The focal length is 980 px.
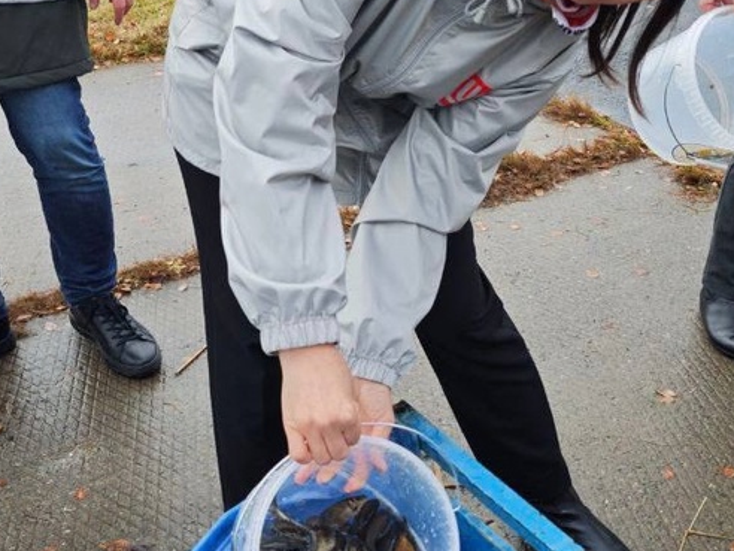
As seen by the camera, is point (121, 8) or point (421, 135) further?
point (121, 8)

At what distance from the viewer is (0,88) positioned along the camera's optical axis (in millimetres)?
2163

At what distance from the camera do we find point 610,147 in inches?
148

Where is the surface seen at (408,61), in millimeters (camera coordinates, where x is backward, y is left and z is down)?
(-1477, -63, -328)

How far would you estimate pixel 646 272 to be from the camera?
117 inches

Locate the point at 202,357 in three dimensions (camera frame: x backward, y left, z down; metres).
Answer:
(-2.62, 0.43, 0.21)

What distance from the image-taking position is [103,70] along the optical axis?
4.72 meters

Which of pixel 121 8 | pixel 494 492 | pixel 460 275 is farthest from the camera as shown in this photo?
pixel 121 8

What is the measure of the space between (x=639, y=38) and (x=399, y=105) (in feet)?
1.38

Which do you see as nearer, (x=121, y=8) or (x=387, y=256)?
(x=387, y=256)

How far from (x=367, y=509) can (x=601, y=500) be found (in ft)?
2.68

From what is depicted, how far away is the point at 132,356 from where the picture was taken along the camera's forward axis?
251cm

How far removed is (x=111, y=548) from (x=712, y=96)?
1.48 meters

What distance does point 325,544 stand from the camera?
4.92 ft

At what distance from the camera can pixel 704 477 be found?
7.23 feet

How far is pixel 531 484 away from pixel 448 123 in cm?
77

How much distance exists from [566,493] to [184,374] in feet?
3.46

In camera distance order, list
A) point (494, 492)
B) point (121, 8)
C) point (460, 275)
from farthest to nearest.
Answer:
point (121, 8) → point (460, 275) → point (494, 492)

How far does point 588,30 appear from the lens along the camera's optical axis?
146 centimetres

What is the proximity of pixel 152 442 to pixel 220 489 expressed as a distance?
0.78 feet

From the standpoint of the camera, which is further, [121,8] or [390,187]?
[121,8]

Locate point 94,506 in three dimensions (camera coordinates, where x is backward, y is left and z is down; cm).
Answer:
(-214, 57, 48)

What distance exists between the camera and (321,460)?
1330 mm
